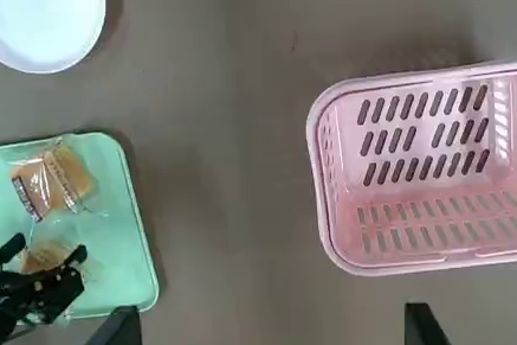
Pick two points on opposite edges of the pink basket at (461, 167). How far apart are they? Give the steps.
True size ≈ 19.5 cm
Edge pixels: (450, 70), (472, 264)
Apparent size = √((472 − 450)² + (264 − 70)²) = 195 px
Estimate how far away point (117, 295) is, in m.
0.661
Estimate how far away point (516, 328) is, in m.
0.643
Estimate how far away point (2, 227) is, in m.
0.643
